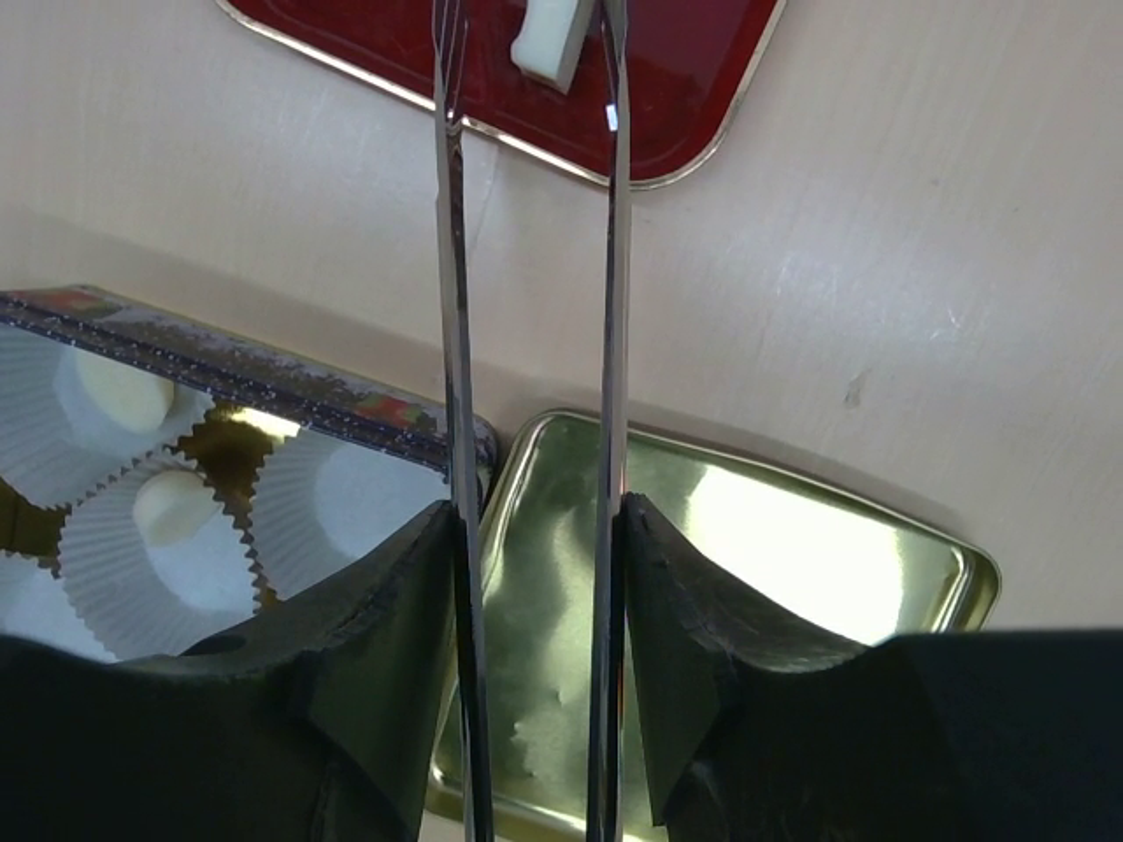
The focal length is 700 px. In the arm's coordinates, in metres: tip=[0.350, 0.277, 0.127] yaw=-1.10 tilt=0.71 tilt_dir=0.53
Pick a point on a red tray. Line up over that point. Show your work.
Red tray: at (692, 51)
Going straight down, the gripper lands at: (564, 436)
Error right in the image ≈ 0.041 m
Error up in the image ≈ 0.122 m
Image right, in the arm's axes = (cos(yaw), sin(yaw)) = (cos(-1.10), sin(-1.10)) = (0.454, -0.891)
Image up, in the arm's axes = (-sin(yaw), cos(yaw)) = (0.891, 0.454)
Move = error right × image right + error up × image up = 0.041 × (0.454, -0.891) + 0.122 × (0.891, 0.454) = (0.127, 0.019) m
Goal = tip + move = (0.350, 0.277) + (0.127, 0.019) = (0.477, 0.296) m
Length of the move = √(0.127² + 0.019²) = 0.128 m
Already lined up (within 0.02 m)? 0.128 ≥ 0.02, so no
